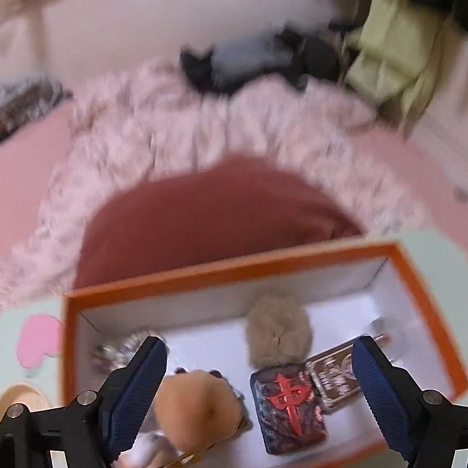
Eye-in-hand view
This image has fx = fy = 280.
- Copying the photo's arrangement of the orange-brown plush and the beige fluffy pom onto a shelf, which side would the orange-brown plush occupy, right or left?
- left
- Would it be wrong to deny that the orange-brown plush is to the left of the card pack, from the camera's perspective?
- yes
